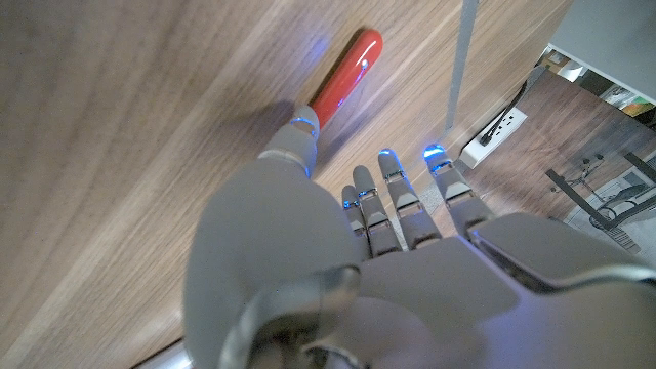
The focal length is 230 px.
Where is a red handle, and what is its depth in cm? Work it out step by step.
Location: (363, 54)
Opposite edges: (336, 70), (356, 84)
Span in pixels = √((356 − 336)² + (84 − 70)²) = 24 px
Real span ≈ 1.5 cm
Depth = focal length × real span ÷ span in pixels = 230 × 1.5 ÷ 24 = 14.4 cm
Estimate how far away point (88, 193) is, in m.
0.110
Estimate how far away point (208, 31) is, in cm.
9.4
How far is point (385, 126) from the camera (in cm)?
24.7
